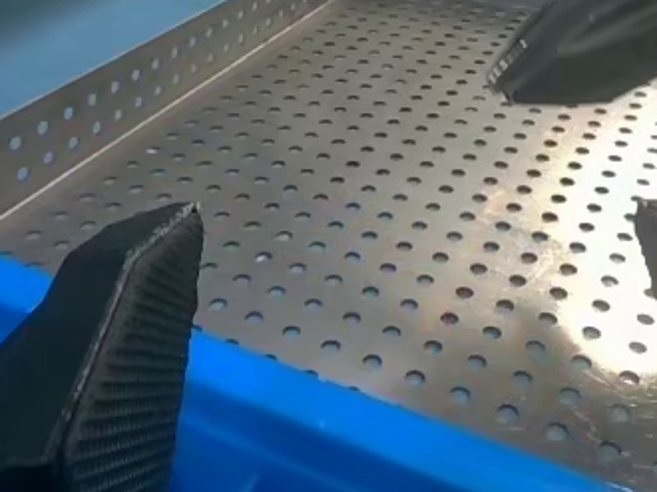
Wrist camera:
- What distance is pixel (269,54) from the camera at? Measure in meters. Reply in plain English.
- The camera sees pixel (269,54) at a depth of 0.445 meters.
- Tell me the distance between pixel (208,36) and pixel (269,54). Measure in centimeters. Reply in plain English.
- A string stretched from pixel (208,36) to pixel (269,54) would measure 4.8 centimeters.
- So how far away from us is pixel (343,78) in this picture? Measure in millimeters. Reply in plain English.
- Pixel (343,78) has a depth from the camera of 420 millimeters.
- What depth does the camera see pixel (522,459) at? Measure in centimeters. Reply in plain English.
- The distance from the camera to pixel (522,459) is 15.7 centimeters.
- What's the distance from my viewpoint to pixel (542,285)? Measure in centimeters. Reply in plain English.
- Pixel (542,285) appears at a camera distance of 28.4 centimeters.
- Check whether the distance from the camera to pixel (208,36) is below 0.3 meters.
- no
